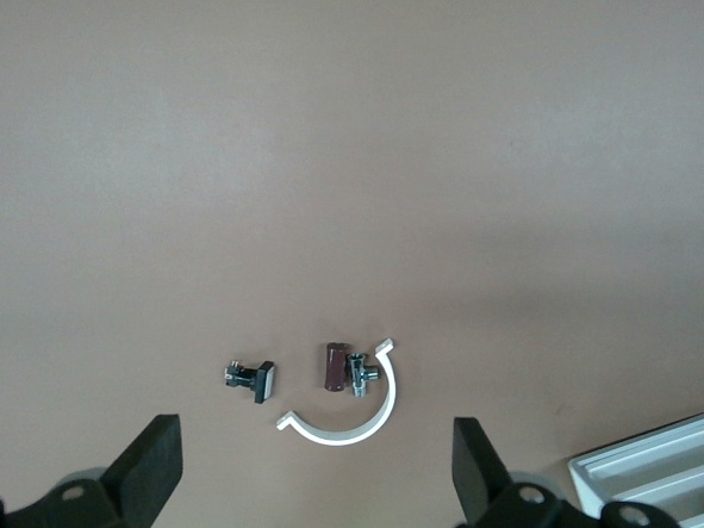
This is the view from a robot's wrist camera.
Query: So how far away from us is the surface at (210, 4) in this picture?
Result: 56.3 cm.
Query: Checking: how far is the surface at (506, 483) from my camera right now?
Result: Approximately 11.4 cm.
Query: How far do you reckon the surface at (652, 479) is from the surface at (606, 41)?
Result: About 59.5 cm apart.
